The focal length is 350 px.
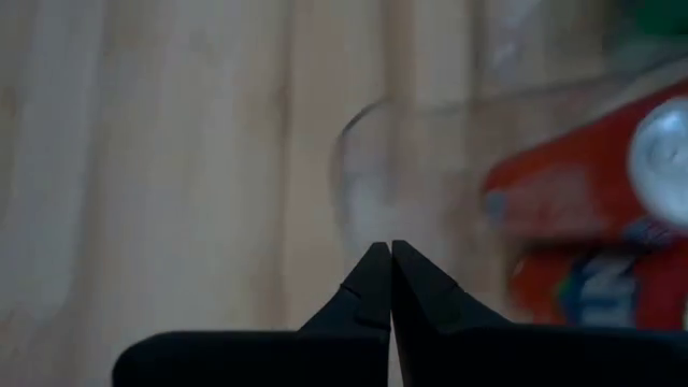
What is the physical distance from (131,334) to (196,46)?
207 millimetres

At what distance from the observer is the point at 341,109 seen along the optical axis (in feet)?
0.86

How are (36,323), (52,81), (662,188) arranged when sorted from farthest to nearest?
(52,81)
(36,323)
(662,188)

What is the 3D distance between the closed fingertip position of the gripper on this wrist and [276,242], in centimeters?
14.7

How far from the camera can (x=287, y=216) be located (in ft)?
0.81

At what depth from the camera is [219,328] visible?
0.759 ft

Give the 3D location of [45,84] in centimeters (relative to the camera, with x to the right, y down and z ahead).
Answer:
(-21.4, -7.8, 24.6)

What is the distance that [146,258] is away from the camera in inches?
9.22

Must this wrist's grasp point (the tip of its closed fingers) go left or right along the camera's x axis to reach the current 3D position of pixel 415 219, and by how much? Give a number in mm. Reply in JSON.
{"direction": "right", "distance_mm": 40}

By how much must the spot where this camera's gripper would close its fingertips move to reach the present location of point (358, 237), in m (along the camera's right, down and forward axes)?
(-0.002, 0.012, 0.139)

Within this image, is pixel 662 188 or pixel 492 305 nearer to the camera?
pixel 662 188

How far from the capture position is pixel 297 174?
252 millimetres

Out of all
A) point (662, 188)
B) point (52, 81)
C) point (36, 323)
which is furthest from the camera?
point (52, 81)

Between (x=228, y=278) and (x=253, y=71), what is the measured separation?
0.15 meters

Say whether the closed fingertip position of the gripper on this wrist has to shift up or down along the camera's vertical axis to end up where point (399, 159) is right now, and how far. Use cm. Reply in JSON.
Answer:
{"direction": "up", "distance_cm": 4.4}

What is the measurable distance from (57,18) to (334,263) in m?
0.27

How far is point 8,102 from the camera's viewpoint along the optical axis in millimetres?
242

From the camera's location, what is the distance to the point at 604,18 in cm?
29.3

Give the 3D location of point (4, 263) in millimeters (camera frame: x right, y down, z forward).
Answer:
(-223, 45, 226)

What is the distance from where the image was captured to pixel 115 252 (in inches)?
9.18

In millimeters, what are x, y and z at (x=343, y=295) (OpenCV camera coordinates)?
(-1, 20, 70)

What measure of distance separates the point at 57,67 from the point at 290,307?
0.788ft

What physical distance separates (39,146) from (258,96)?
0.15 meters

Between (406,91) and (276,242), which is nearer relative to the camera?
(276,242)

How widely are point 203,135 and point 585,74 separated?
306 mm

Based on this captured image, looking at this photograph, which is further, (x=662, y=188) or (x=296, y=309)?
(x=296, y=309)

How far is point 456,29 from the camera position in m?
0.28
